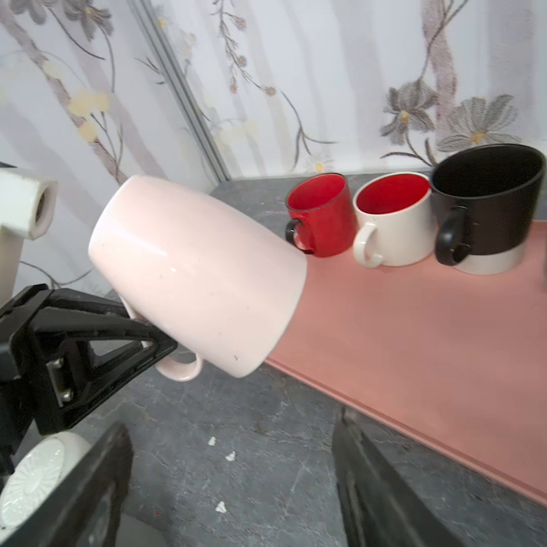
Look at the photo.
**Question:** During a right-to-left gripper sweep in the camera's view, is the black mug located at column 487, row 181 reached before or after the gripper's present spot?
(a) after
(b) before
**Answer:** (b) before

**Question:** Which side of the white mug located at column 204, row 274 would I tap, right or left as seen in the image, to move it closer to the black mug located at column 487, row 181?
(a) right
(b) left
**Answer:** (b) left

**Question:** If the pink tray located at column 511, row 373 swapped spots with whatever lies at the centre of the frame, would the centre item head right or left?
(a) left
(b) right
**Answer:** (b) right

